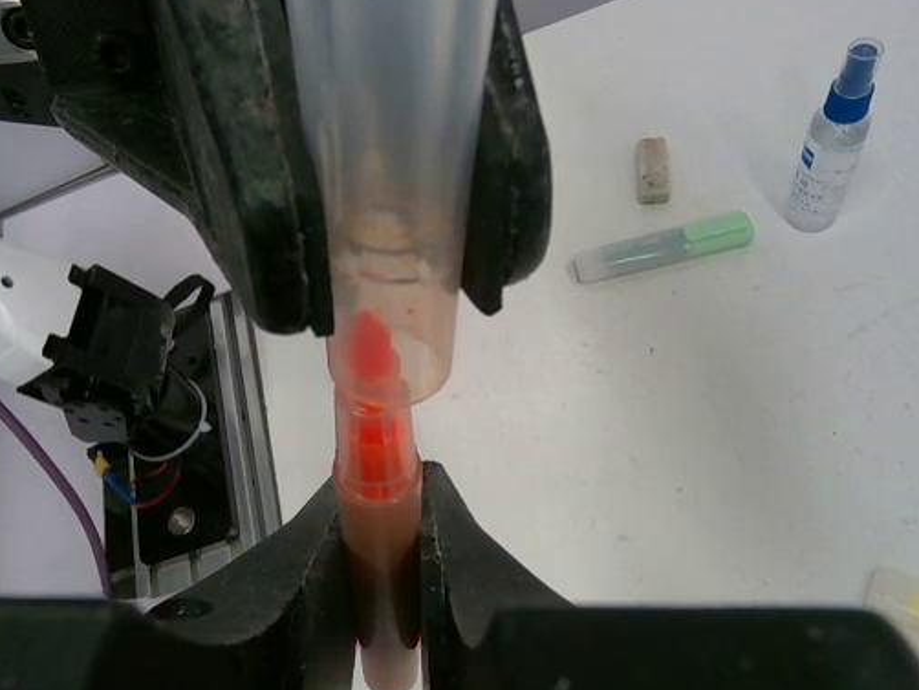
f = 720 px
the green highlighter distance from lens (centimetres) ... 47.5
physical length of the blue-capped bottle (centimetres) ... 12.6
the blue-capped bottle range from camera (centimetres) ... 40.4
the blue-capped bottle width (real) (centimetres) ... 3.1
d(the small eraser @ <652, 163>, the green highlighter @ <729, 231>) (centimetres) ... 8.2
